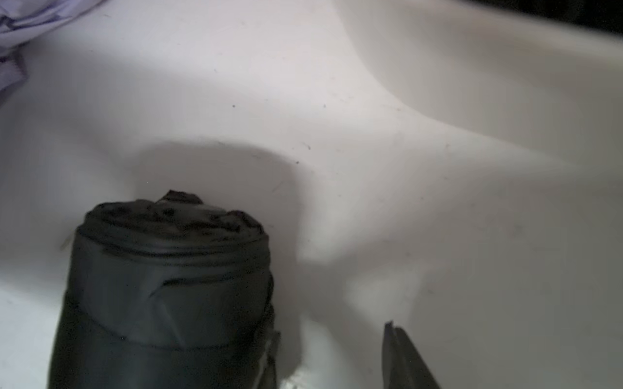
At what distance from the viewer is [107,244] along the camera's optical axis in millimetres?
89

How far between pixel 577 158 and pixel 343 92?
0.258 ft

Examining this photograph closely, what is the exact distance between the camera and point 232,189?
0.411ft

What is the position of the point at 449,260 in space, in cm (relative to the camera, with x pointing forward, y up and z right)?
(11.0, -2.0, 4.6)

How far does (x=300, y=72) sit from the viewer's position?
0.119 meters

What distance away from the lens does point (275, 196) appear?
0.400 ft

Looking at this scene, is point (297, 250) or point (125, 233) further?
point (297, 250)

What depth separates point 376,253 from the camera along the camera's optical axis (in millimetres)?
115

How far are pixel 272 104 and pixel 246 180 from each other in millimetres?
28

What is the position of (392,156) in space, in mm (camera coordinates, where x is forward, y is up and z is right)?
(113, 13, 28)

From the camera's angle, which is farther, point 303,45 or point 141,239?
point 303,45

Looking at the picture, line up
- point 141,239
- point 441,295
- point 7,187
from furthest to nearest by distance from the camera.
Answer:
1. point 7,187
2. point 441,295
3. point 141,239

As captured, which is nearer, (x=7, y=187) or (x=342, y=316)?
(x=342, y=316)

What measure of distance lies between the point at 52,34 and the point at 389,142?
0.152 m

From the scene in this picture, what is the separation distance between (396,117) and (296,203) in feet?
0.150

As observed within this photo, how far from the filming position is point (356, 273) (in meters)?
0.117

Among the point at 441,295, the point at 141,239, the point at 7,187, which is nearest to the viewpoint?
the point at 141,239

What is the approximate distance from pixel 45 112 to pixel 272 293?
12.2 cm

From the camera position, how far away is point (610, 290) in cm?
10.0

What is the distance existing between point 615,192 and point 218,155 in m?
0.135

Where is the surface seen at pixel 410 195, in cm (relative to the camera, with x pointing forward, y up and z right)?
(11.2, 0.0, 3.4)

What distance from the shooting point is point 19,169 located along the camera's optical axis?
0.147 m

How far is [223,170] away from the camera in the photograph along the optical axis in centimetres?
12.6
